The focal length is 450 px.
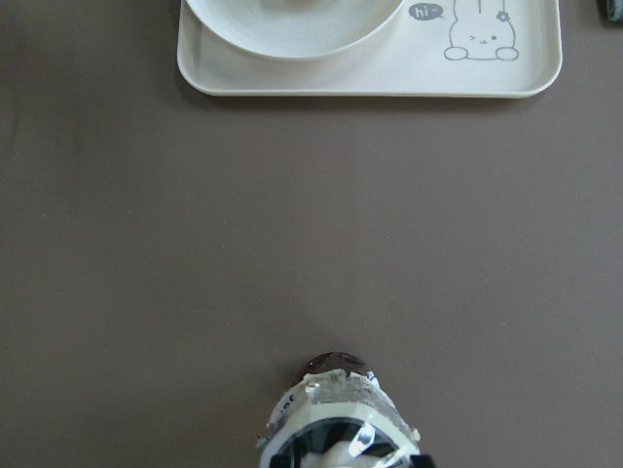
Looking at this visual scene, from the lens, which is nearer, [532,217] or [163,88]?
[532,217]

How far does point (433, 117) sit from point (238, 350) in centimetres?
23.8

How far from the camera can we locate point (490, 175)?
0.352 m

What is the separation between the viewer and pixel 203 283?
34.8cm

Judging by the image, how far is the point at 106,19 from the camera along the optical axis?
38.6 cm

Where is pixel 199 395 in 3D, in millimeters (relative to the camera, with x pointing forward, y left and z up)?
(335, 85, -121)

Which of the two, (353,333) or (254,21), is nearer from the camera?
(353,333)

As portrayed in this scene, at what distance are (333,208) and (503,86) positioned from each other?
16.9 centimetres

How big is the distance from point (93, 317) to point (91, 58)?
0.708 ft

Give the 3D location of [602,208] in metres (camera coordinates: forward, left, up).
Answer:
(0.344, -0.222, 0.019)

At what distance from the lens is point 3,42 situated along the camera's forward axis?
0.387 meters

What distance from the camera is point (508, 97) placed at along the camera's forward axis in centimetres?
35.5

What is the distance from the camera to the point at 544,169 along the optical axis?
35.1cm

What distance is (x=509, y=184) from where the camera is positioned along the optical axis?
1.148 ft

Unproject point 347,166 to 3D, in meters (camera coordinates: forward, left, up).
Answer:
(0.358, -0.027, 0.053)

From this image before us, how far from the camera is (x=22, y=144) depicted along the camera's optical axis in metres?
0.372

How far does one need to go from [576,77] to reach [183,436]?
413 mm

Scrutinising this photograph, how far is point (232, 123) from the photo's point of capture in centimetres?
36.7

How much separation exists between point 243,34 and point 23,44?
0.192m

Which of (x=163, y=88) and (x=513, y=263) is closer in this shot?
(x=513, y=263)

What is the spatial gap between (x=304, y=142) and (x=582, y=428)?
295mm
